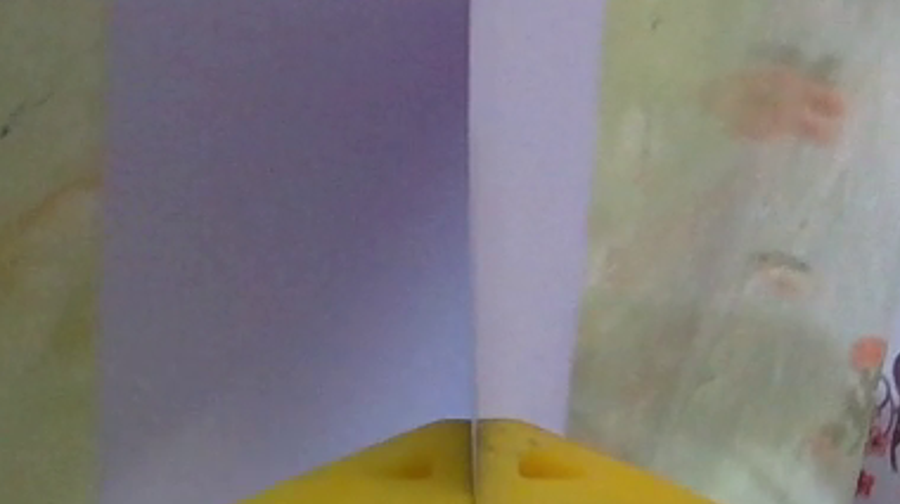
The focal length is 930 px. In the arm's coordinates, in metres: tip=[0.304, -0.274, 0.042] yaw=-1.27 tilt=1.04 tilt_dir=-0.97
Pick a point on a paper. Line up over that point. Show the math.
Paper: pixel (292, 308)
Going straight down, the gripper lands at: (272, 338)
Offset right in the image: about 0.003 m
Offset up in the image: about 0.002 m
Image right, in the arm's axes = (cos(yaw), sin(yaw)) = (cos(-1.27), sin(-1.27)) = (0.296, -0.955)
Image up, in the arm's axes = (-sin(yaw), cos(yaw)) = (0.955, 0.296)
Move = offset right * image right + offset up * image up = 0.003 * (0.296, -0.955) + 0.002 * (0.955, 0.296) = (0.003, -0.002) m
New position = tip + move = (0.304, -0.274) + (0.003, -0.002) = (0.307, -0.276) m
Distance to move = sqrt(0.003^2 + (-0.002)^2) = 0.004 m
Lined up to begin with (within 0.02 m)? 0.004 < 0.02, so yes
